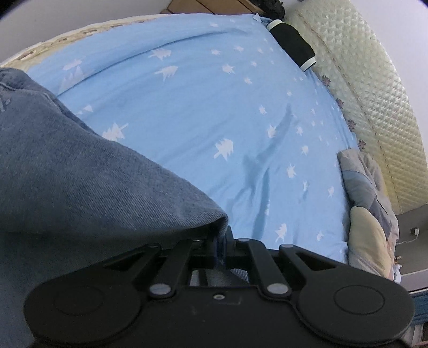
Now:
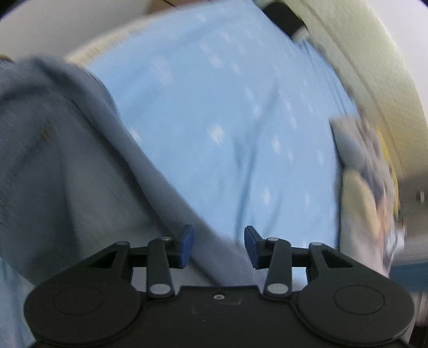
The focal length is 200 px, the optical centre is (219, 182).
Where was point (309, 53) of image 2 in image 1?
[314, 82]
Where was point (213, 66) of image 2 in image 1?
[224, 72]
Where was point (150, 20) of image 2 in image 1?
[159, 15]
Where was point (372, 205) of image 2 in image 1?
[383, 242]
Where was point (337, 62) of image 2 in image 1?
[341, 94]
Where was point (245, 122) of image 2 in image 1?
[258, 141]
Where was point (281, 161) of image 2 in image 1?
[295, 192]
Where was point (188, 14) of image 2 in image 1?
[200, 18]
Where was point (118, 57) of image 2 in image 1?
[116, 41]
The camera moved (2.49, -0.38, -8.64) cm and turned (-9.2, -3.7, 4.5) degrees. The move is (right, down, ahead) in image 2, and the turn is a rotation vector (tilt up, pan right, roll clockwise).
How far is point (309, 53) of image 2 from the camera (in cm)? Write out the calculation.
Same point in image 1: (314, 82)
Lens distortion: too large to triangulate
Depth: about 81.0 cm
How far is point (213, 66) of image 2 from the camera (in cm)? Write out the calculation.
Same point in image 1: (224, 72)
Lens distortion: too large to triangulate
Depth: about 38.5 cm
